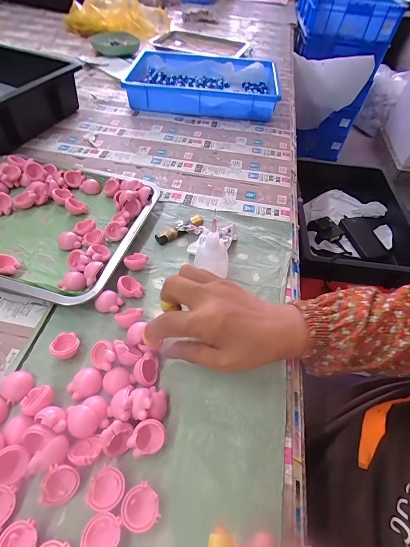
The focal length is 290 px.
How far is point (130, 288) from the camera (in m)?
0.362
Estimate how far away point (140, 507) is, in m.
0.234
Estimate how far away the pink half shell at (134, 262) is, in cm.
40.3
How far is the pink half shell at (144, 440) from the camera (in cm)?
26.9
